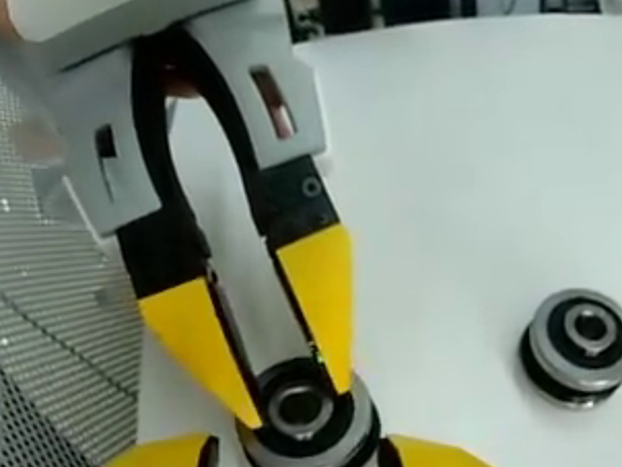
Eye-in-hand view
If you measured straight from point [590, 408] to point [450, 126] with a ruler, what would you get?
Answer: 0.219m.
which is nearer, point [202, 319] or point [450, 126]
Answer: Point [202, 319].
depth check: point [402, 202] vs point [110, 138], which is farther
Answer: Point [402, 202].
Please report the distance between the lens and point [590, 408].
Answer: 0.120m.
